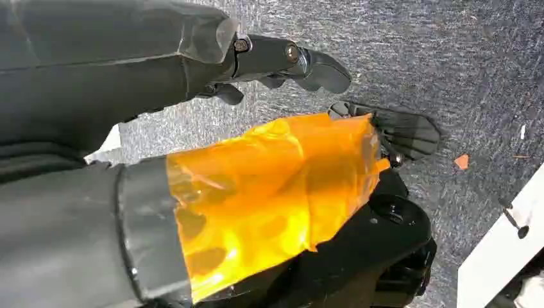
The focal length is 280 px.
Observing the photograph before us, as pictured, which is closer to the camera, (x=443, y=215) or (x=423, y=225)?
(x=423, y=225)

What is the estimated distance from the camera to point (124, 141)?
1372mm

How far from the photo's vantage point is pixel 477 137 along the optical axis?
515 mm

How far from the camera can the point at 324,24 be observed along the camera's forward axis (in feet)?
2.031

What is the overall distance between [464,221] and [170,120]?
99.8cm

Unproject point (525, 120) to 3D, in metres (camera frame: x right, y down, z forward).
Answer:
(0.430, -0.061, 0.469)

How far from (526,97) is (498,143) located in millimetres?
86

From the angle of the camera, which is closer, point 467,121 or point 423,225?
point 423,225

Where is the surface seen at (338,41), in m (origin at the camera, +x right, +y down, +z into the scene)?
(0.138, -0.256, 0.614)

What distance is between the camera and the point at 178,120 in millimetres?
1053

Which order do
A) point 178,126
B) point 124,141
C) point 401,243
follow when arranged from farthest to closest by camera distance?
point 124,141 → point 178,126 → point 401,243

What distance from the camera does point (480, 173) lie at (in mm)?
532

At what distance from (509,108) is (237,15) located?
65.2 cm

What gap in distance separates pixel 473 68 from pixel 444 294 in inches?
20.72

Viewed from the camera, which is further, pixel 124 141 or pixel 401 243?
pixel 124 141

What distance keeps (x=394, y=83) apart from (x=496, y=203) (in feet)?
1.021

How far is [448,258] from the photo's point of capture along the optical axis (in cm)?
62.3

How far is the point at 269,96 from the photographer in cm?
76.9

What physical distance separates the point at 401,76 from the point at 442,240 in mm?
379

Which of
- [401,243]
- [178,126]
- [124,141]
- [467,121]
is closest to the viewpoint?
[401,243]

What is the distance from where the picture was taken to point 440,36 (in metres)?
0.502

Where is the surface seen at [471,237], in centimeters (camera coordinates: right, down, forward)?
(41.6, 17.4, 58.0)

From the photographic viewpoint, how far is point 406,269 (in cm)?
22.3
